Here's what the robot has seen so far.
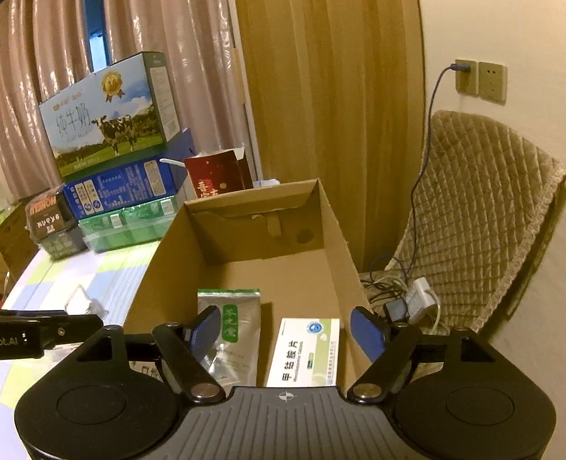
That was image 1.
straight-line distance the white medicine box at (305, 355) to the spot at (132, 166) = 0.459 m
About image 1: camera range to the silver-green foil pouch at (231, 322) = 0.305 m
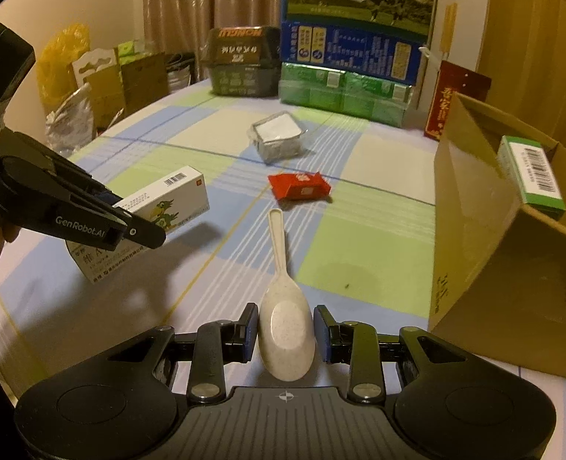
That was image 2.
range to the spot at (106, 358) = 0.059 m
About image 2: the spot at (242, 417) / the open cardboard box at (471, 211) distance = 0.196 m
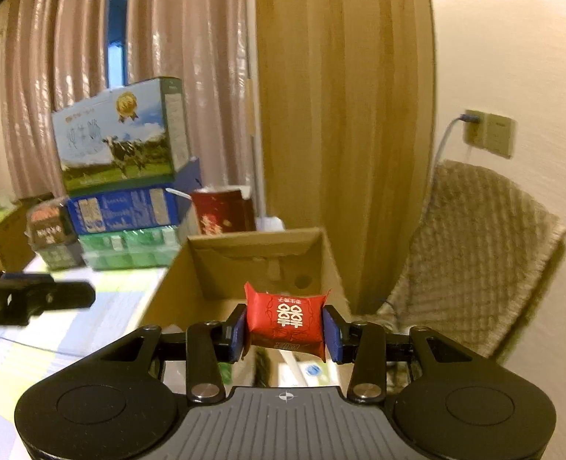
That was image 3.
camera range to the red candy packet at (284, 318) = 0.110 m
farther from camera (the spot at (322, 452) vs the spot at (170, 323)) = The spot at (170, 323)
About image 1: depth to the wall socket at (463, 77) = 0.485 m
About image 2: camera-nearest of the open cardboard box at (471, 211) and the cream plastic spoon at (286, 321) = The cream plastic spoon
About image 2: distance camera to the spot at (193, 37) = 1.358 m
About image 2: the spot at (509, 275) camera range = 0.114 m
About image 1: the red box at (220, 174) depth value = 0.481 m
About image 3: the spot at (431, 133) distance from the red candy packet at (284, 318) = 0.802 m
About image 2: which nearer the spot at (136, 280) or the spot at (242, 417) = The spot at (242, 417)
